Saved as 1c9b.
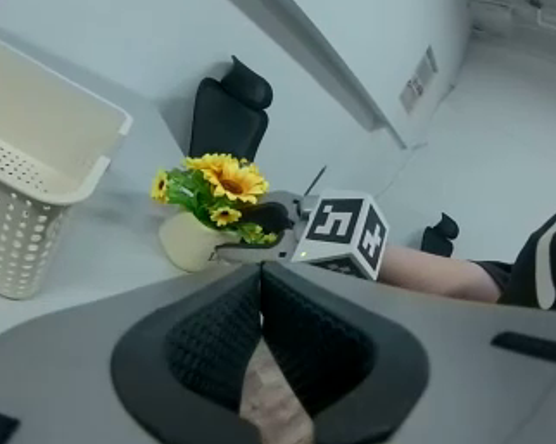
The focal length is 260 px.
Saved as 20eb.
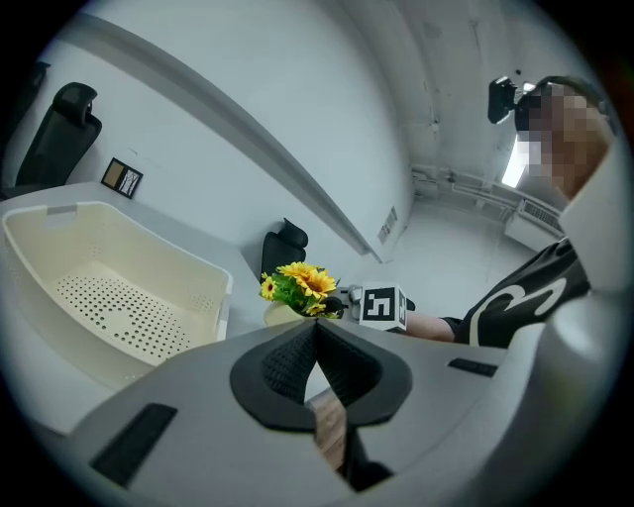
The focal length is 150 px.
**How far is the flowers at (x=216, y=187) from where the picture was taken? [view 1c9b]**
About 1.1 feet

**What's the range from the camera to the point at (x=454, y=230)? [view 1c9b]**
About 6.2 feet

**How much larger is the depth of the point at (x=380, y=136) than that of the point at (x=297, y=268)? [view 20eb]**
About 2.9 feet

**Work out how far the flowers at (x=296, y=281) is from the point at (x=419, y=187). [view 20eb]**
About 8.8 feet

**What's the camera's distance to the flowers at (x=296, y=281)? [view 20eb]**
About 0.9 feet

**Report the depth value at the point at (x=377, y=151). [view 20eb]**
About 4.0 feet

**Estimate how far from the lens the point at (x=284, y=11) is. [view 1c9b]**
About 2.8 feet

